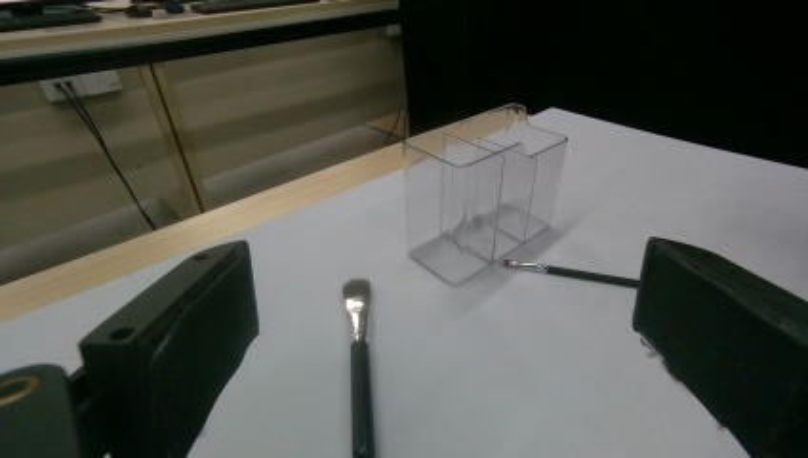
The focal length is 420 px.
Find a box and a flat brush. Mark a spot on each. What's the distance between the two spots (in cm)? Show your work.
Box: at (484, 191), depth ≈ 28.1 cm
Flat brush: at (357, 367), depth ≈ 24.5 cm
Offset across the image ≈ 13.5 cm
Depth offset = 28.1 - 24.5 = 3.6 cm
Distance = √(offset across the image² + depth offset²) = √(13.5² + 3.6²) = 14.0 cm
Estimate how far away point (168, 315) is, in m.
0.063
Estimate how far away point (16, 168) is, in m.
1.062
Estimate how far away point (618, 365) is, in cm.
24.9
